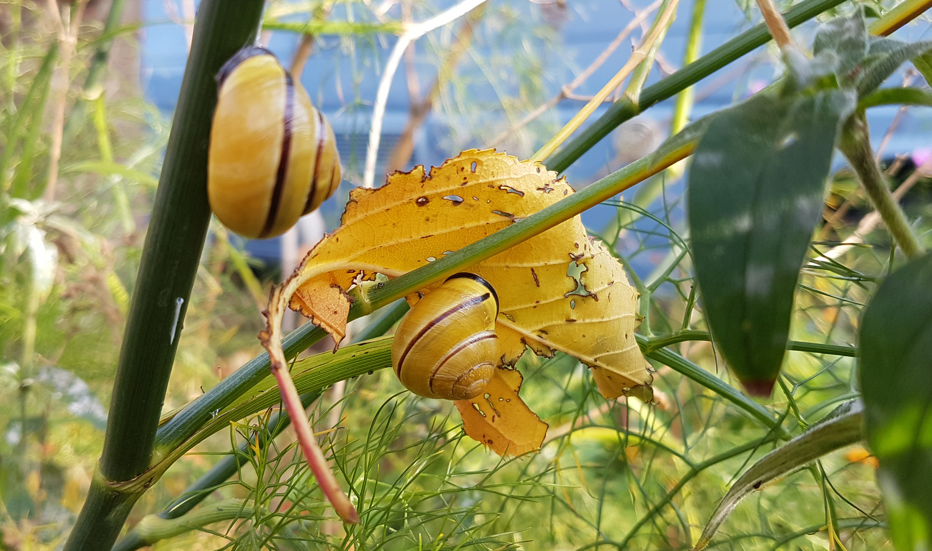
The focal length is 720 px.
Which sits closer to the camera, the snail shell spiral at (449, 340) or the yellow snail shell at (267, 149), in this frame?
The yellow snail shell is nearer the lens.

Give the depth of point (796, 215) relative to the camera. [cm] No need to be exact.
Depth: 6 centimetres.

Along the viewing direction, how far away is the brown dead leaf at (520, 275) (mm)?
Looks like 97 millimetres.

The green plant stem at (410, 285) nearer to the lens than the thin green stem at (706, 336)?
yes

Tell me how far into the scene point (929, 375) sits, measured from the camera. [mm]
55 millimetres, roughly.

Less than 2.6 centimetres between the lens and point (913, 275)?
no

